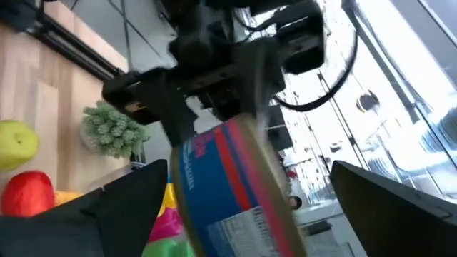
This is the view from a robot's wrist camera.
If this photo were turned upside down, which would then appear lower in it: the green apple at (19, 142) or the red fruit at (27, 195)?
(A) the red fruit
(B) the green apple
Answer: (B)
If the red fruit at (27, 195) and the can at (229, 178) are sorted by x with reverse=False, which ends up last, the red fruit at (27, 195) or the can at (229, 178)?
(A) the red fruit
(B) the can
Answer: (B)
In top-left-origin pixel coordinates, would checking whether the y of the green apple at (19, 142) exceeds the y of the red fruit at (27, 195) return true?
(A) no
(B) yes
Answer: (A)
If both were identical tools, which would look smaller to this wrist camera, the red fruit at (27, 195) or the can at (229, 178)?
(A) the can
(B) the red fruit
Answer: (B)
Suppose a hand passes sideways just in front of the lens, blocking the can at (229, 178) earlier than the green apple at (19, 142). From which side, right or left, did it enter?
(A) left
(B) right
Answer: (B)
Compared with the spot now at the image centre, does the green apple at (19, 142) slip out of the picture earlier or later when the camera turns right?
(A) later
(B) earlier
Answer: (B)
